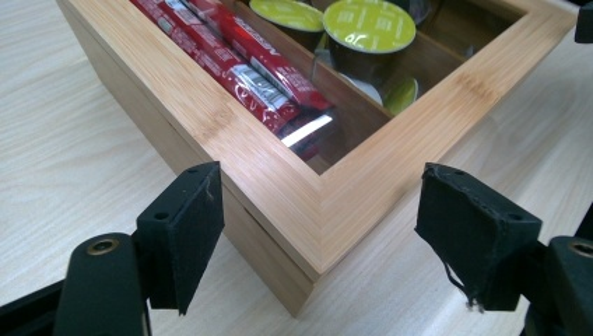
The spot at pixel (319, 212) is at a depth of 98 millimeters.
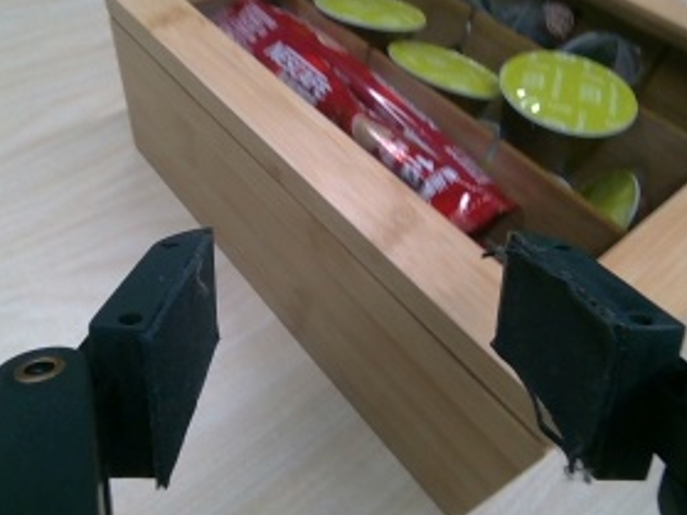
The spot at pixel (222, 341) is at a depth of 216 millimeters.
